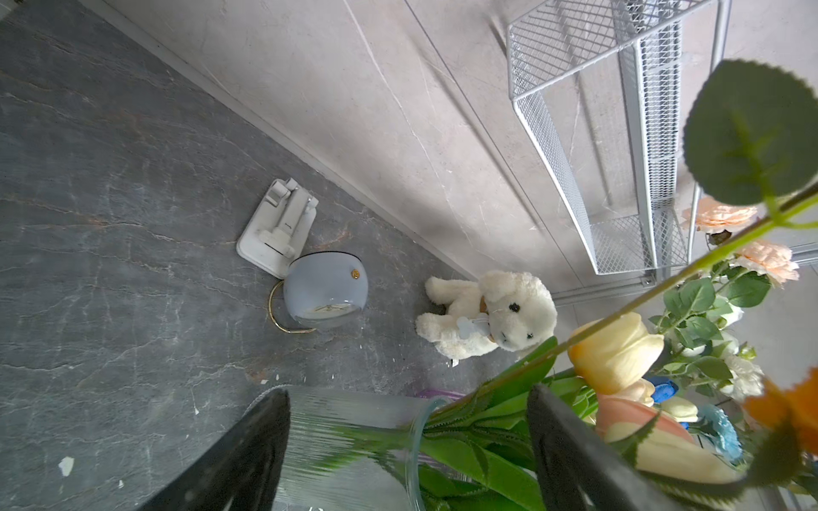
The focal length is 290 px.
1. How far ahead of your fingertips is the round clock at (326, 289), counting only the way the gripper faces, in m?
0.169 m
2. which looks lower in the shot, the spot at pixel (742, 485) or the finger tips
the spot at pixel (742, 485)
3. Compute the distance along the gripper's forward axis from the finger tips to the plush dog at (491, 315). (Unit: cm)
30.3 cm
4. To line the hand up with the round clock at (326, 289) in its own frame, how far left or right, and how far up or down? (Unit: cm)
left 8.1 cm, down 7.5 cm
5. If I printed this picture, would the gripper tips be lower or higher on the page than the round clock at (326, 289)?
lower
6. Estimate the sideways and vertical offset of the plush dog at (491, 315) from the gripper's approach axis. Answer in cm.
right 13.5 cm, down 21.7 cm
